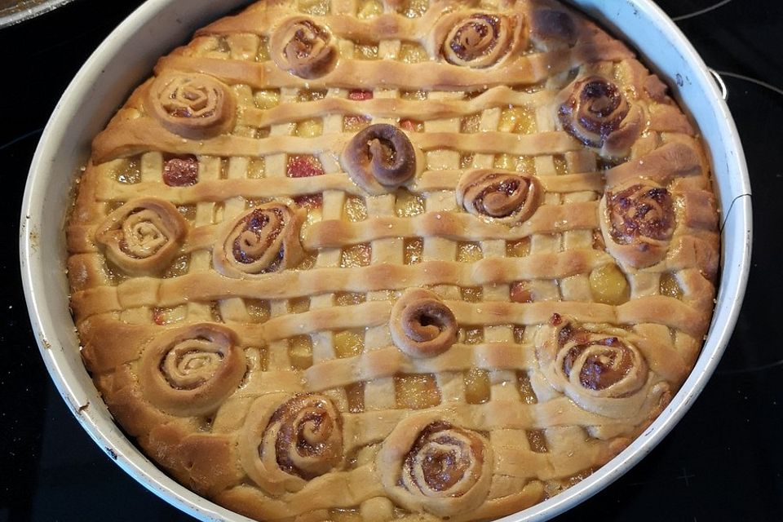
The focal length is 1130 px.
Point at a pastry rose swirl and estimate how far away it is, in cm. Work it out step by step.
Position in the image: (594, 367)
Edge pixels: (539, 332), (646, 400)
Apparent size = √((646 − 539)² + (400 − 332)²) = 127 px
Real size ≈ 5.0 cm
Distance = focal length × real size / apparent size = 1130 × 5.0 / 127 = 44.5 cm
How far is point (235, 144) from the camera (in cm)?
49.1
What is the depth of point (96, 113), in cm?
50.2
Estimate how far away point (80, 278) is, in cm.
47.5
